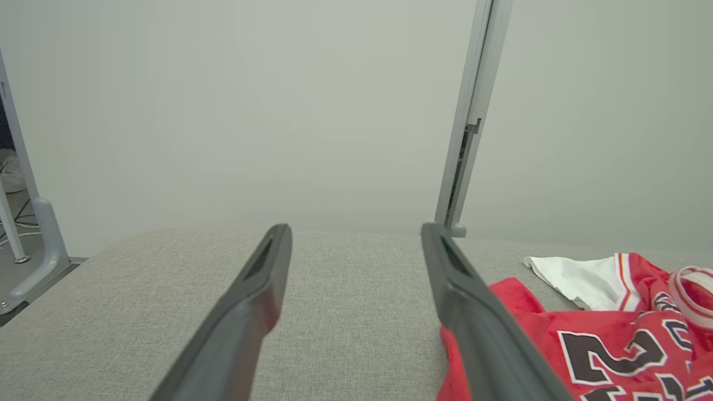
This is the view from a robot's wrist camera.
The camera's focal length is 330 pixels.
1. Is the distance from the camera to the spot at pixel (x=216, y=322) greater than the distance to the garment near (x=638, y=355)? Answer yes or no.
No
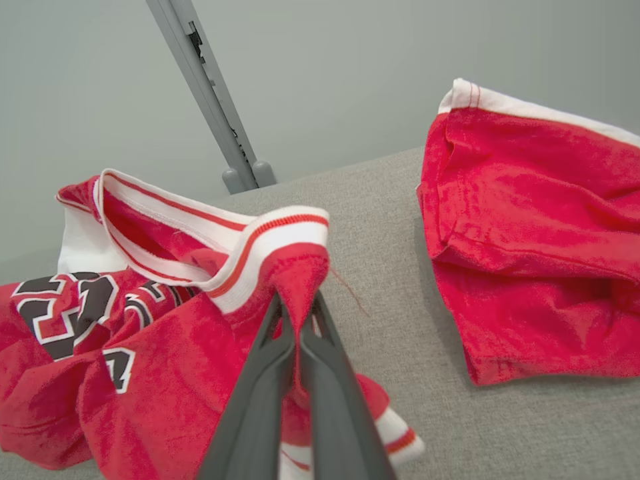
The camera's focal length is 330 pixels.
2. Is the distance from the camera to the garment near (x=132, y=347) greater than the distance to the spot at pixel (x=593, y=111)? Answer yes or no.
No
